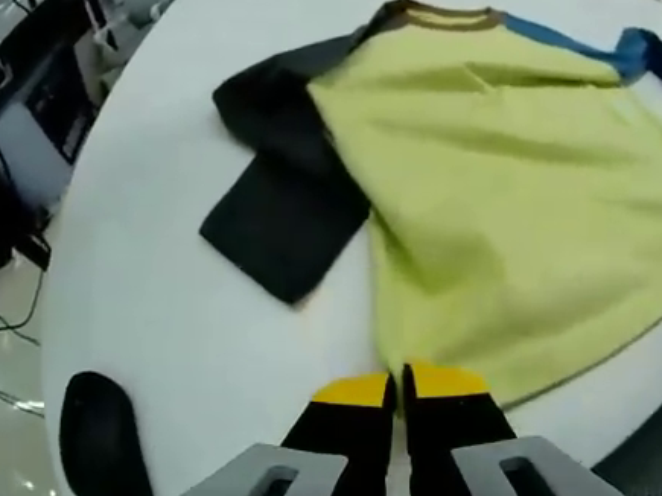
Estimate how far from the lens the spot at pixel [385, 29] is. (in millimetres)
286 millimetres
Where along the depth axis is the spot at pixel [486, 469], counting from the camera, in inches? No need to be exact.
2 inches
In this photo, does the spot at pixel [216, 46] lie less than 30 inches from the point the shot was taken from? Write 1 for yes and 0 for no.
1
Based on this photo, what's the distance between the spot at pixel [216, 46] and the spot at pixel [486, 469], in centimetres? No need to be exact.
47 centimetres
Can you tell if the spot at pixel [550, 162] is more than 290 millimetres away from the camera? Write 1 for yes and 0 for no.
0
